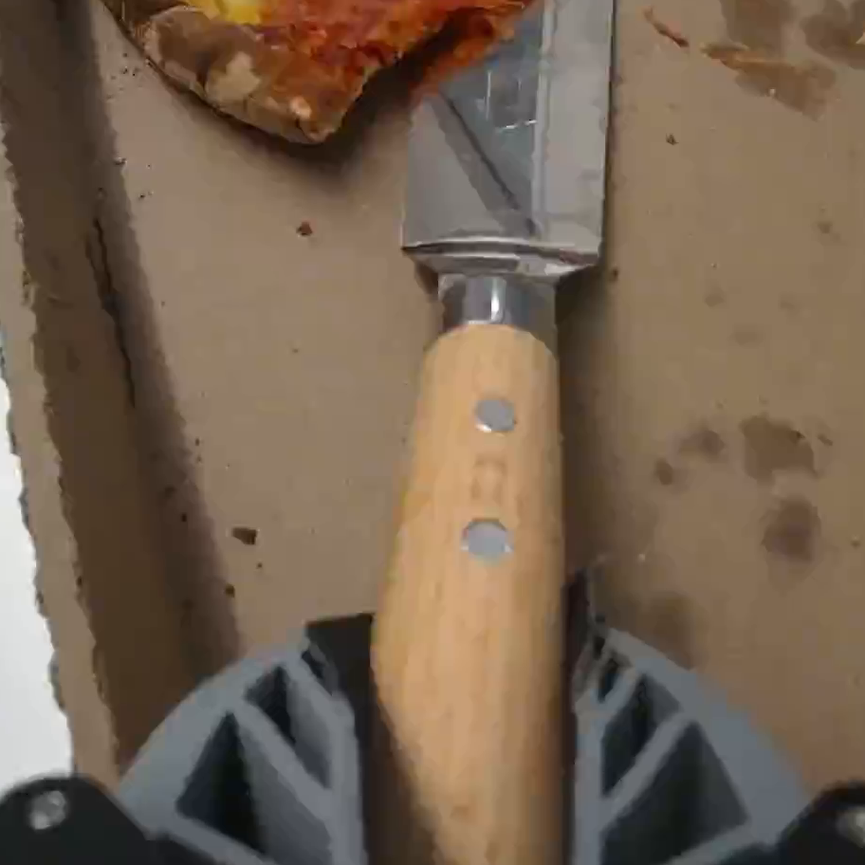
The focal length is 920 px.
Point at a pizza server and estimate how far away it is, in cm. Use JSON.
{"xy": [506, 136], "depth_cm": 20.1}
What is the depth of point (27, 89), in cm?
18.7
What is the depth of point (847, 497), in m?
0.174
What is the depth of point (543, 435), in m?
0.140
